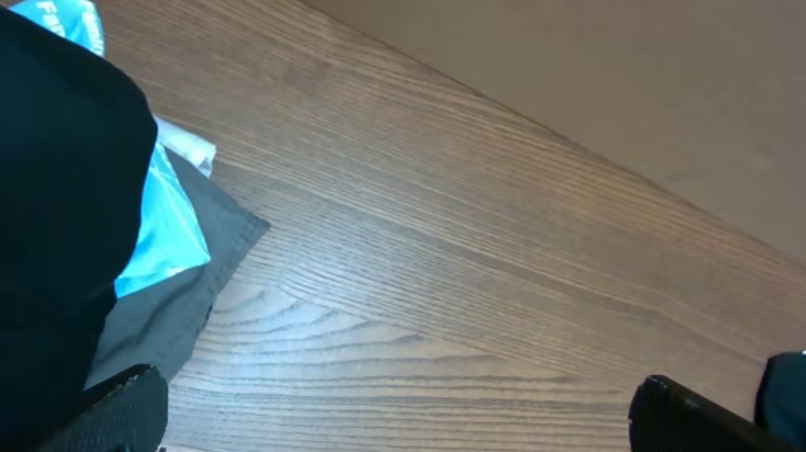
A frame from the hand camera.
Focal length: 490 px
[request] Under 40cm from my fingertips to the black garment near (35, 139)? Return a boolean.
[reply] true
